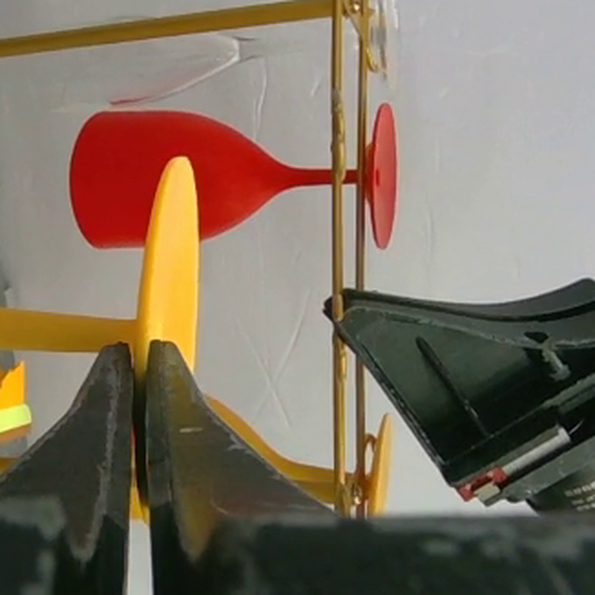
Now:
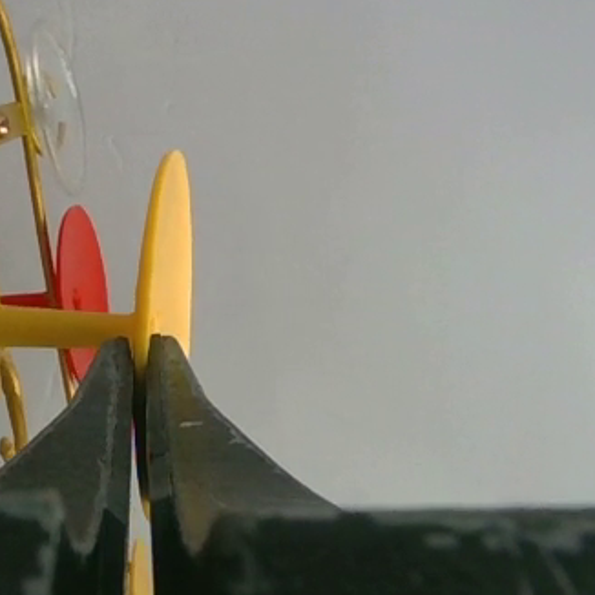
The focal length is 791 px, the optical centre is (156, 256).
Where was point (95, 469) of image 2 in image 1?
on the gripper
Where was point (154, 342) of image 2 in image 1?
on the gripper
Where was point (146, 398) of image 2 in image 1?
on the gripper
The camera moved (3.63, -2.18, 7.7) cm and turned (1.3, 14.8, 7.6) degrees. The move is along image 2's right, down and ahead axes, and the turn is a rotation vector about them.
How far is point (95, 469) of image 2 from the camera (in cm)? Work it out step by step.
In image 1: it moves with the camera, so can't triangulate
Depth ≈ 8.6 cm
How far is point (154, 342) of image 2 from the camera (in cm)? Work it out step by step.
In image 1: it moves with the camera, so can't triangulate
Depth ≈ 13.6 cm
